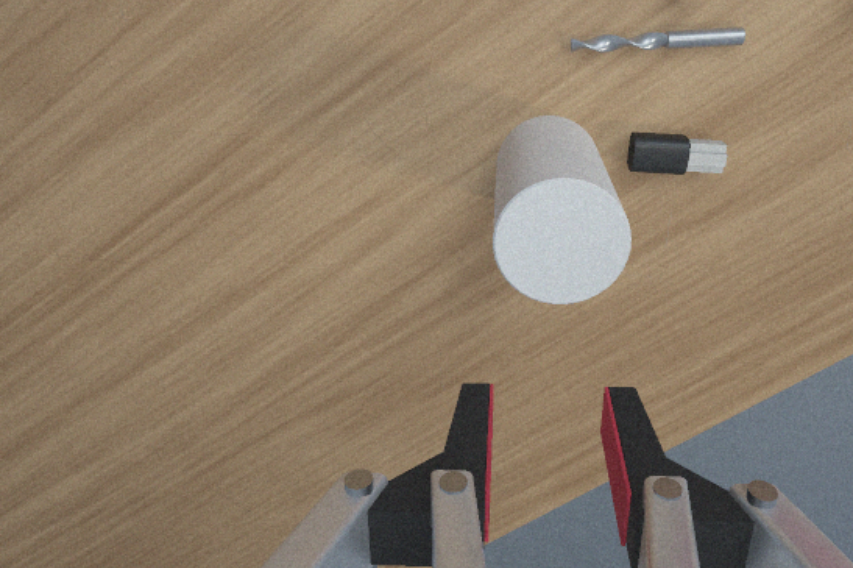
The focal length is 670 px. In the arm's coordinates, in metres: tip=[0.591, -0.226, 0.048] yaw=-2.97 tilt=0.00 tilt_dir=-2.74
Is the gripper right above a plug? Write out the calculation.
Plug: pixel (674, 153)
Spot straight below the gripper: (534, 256)
Offset right in the picture ≈ 0.056 m
Offset up in the picture ≈ 0.015 m
Picture right, in the arm's axes = (cos(yaw), sin(yaw)) = (cos(-2.97), sin(-2.97)) = (-0.985, -0.171)
Picture up, in the arm's axes = (-sin(yaw), cos(yaw)) = (0.171, -0.985)
Move = offset right · picture right + offset up · picture up = 0.056 · (-0.985, -0.171) + 0.015 · (0.171, -0.985) = (-0.053, -0.024) m
Goal = tip + move = (0.591, -0.226) + (-0.053, -0.024) = (0.538, -0.250) m
Length of the move = √((-0.053)² + (-0.024)²) = 0.058 m
Lined up (within 0.02 m)? 0.058 ≥ 0.02, so no
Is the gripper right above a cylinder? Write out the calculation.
Cylinder: pixel (557, 214)
Spot straight below the gripper: (534, 256)
Offset right in the picture ≈ 0.007 m
Offset up in the picture ≈ 0.014 m
Picture right, in the arm's axes = (cos(yaw), sin(yaw)) = (cos(-2.97), sin(-2.97)) = (-0.985, -0.171)
Picture up, in the arm's axes = (-sin(yaw), cos(yaw)) = (0.171, -0.985)
Move = offset right · picture right + offset up · picture up = 0.007 · (-0.985, -0.171) + 0.014 · (0.171, -0.985) = (-0.005, -0.015) m
Goal = tip + move = (0.591, -0.226) + (-0.005, -0.015) = (0.586, -0.241) m
Length of the move = √((-0.005)² + (-0.015)²) = 0.016 m
Lined up (within 0.02 m)? 0.016 < 0.02, so yes
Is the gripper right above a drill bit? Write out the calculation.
Drill bit: pixel (665, 39)
Spot straight below the gripper: (534, 256)
Offset right in the picture ≈ 0.050 m
Offset up in the picture ≈ 0.057 m
Picture right, in the arm's axes = (cos(yaw), sin(yaw)) = (cos(-2.97), sin(-2.97)) = (-0.985, -0.171)
Picture up, in the arm's axes = (-sin(yaw), cos(yaw)) = (0.171, -0.985)
Move = offset right · picture right + offset up · picture up = 0.050 · (-0.985, -0.171) + 0.057 · (0.171, -0.985) = (-0.040, -0.065) m
Goal = tip + move = (0.591, -0.226) + (-0.040, -0.065) = (0.551, -0.291) m
Length of the move = √((-0.040)² + (-0.065)²) = 0.076 m
Lined up (within 0.02 m)? 0.076 ≥ 0.02, so no
